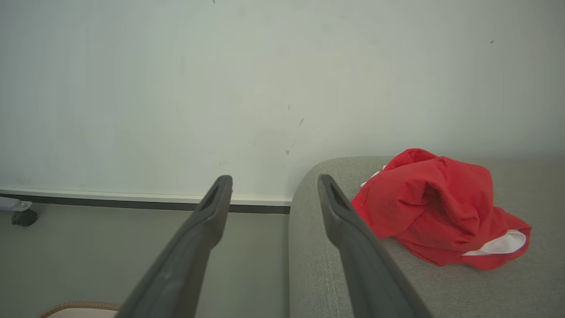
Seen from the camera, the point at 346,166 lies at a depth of 0.408 metres.
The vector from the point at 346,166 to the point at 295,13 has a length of 0.303 metres.
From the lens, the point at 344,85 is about 0.465 metres away.
